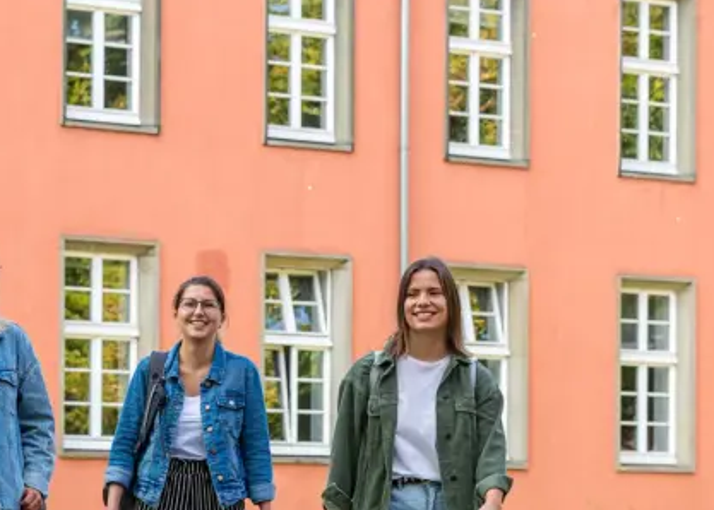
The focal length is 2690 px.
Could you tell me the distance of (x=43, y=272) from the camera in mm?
24329

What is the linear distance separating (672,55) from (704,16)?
53 cm

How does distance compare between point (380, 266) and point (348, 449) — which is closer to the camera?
point (348, 449)

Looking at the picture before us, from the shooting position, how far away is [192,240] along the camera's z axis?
990 inches

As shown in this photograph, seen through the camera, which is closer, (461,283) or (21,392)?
(21,392)

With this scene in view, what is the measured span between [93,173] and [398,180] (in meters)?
3.34

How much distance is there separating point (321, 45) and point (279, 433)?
3807mm

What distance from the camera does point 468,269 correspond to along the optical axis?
27.1 m

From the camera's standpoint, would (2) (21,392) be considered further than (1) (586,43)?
No

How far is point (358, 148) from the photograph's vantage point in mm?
26238

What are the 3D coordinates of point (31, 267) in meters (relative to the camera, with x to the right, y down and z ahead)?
(-2.94, 0.11, 24.26)

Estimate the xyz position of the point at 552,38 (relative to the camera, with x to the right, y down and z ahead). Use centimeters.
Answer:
(197, -219, 2771)

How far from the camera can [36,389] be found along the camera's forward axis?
9332 mm

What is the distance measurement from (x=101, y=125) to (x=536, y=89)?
5.09m

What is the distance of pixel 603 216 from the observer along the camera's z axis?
28.0m

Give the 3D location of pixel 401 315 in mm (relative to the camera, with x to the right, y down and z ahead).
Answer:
(160, 219, 9724)

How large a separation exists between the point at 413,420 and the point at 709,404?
63.6 ft

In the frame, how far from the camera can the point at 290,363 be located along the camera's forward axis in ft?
85.2

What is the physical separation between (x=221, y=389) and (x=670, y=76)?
19289mm

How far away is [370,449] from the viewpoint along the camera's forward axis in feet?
31.6

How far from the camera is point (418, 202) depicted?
26626 mm
